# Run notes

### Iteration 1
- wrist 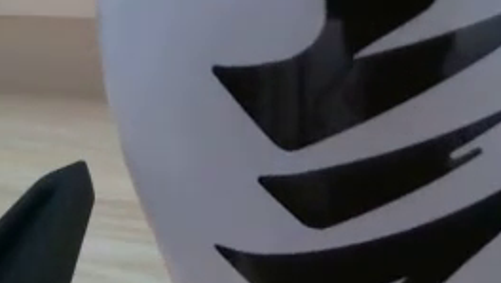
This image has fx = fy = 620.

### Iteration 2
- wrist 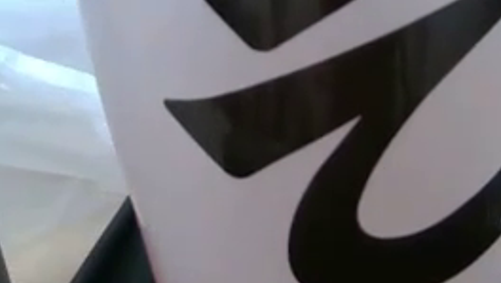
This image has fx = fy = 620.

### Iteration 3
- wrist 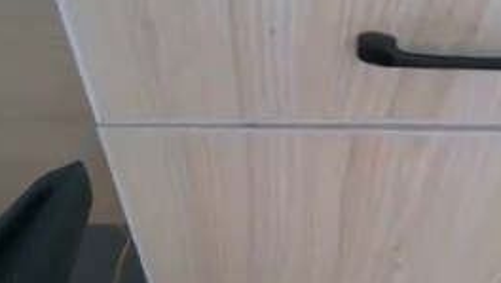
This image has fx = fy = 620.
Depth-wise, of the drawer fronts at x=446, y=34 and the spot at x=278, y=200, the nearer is the drawer fronts at x=446, y=34.
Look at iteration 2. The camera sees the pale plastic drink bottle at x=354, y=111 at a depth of 0.058 m.
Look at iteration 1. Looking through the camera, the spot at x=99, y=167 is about 0.321 m away.
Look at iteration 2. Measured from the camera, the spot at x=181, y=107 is 0.063 m away.
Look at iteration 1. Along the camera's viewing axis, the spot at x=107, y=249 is 0.266 m out.
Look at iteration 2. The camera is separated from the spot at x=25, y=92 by 0.191 m.
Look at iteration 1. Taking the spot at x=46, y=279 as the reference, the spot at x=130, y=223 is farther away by 0.181 m.
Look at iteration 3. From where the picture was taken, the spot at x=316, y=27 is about 0.351 m away.
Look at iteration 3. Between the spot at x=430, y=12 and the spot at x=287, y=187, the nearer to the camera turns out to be the spot at x=430, y=12.
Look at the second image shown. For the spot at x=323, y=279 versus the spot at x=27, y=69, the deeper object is the spot at x=27, y=69.
